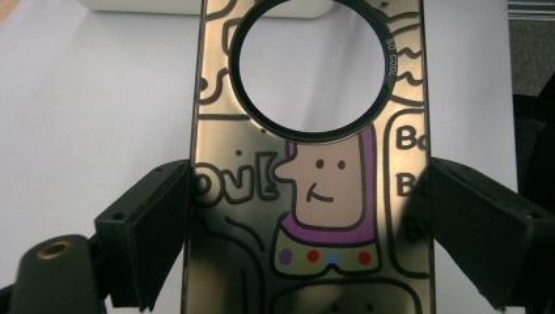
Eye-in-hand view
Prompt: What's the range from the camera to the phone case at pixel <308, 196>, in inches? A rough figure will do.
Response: 3

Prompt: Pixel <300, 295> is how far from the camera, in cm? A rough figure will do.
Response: 8

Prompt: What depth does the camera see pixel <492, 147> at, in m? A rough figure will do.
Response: 0.17

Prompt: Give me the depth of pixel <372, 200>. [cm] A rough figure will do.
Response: 8

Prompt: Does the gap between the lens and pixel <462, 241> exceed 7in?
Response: Nope

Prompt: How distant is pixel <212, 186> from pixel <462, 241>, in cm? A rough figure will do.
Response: 7

